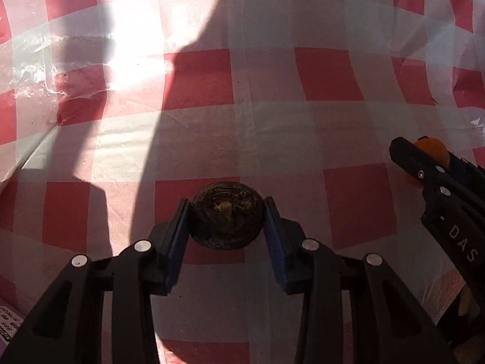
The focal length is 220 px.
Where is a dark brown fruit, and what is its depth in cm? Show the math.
Position in the image: (229, 209)
Opposite edges: (222, 250), (232, 182)
Apparent span = sqrt((232 - 222)**2 + (250 - 182)**2) = 69 px
Real span ~ 3.5 cm
Distance from the camera = focal length * real span / apparent span = 220 * 3.5 / 69 = 11.2 cm
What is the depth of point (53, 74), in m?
0.154
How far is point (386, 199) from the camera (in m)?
0.114
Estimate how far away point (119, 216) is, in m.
0.122
